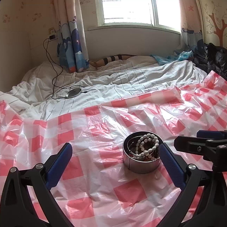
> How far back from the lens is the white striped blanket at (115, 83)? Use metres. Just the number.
0.674
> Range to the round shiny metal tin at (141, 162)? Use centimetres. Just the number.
19.1
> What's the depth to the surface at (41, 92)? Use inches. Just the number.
23.0
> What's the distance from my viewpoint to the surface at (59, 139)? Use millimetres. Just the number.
297
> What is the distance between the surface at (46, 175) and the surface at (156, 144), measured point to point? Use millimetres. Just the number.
217
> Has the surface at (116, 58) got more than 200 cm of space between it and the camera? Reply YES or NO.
NO.
